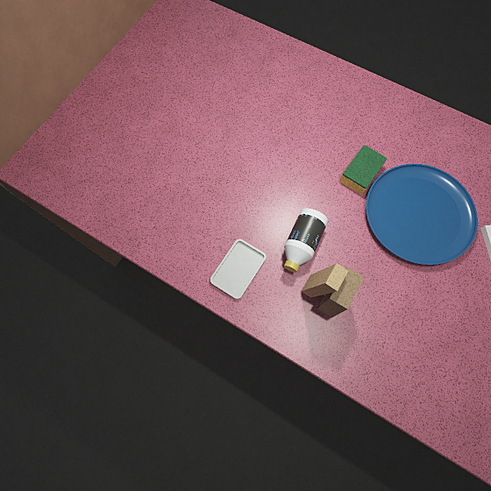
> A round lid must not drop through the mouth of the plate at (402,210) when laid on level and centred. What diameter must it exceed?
240 millimeters.
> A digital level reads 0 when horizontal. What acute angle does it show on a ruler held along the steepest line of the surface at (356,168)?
0 deg.
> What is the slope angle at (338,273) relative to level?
9 deg.
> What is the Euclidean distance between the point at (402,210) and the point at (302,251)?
274 millimeters.
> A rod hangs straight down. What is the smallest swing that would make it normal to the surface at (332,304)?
89 deg.
